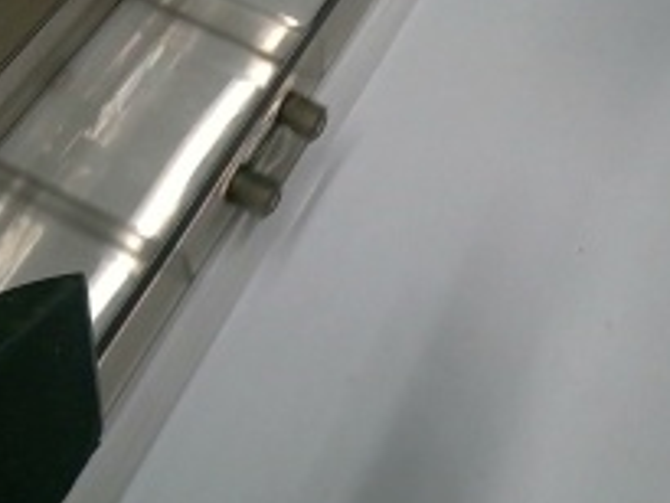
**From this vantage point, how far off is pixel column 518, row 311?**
18.8 centimeters.

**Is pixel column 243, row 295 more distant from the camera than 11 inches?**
no

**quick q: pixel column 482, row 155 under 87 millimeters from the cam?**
no

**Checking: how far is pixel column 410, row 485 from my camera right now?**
Somewhere near 17.0 centimeters.

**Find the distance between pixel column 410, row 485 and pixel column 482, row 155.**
approx 9.6 centimeters

